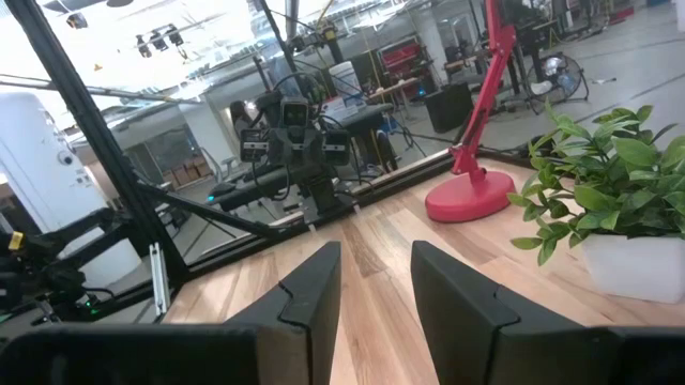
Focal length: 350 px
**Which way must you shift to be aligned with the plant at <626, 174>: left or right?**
right

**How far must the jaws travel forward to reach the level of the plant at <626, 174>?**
5.4 inches

